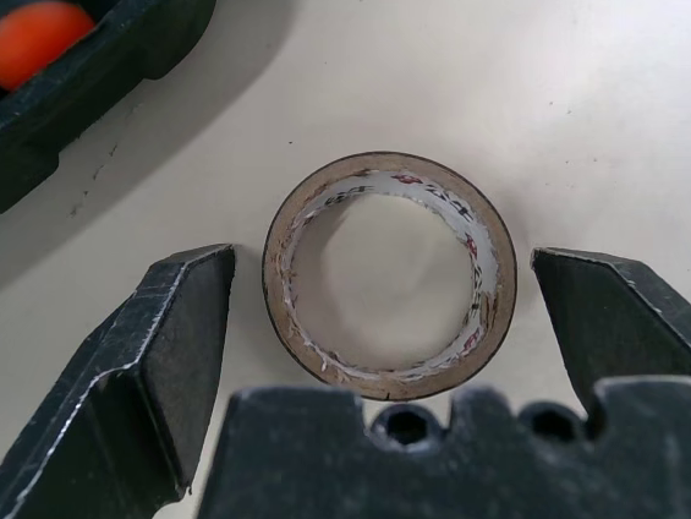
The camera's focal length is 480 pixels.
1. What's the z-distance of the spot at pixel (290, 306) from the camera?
10.8 cm
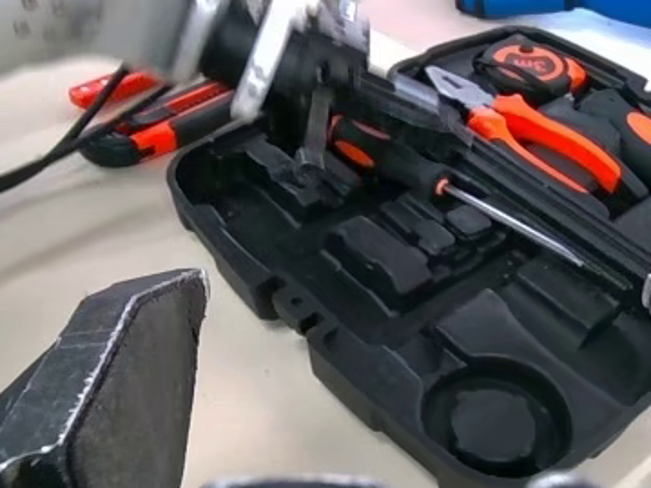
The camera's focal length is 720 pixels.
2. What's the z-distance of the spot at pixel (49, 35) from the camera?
28.4 cm
